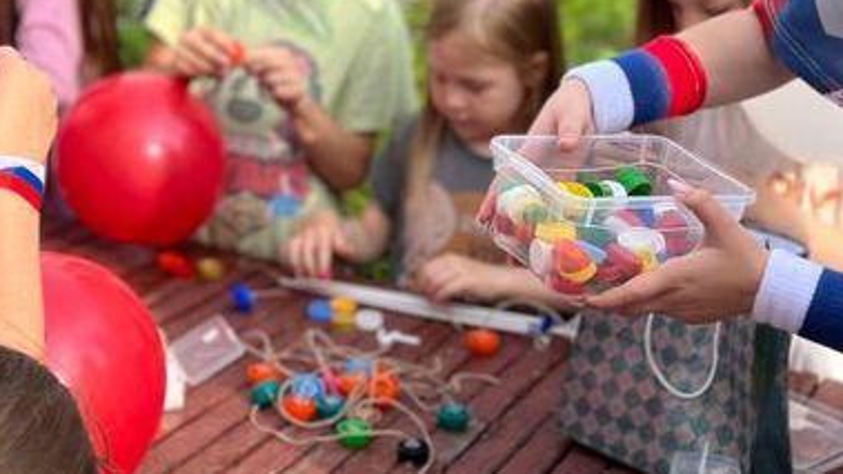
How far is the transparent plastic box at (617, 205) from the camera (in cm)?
203.5
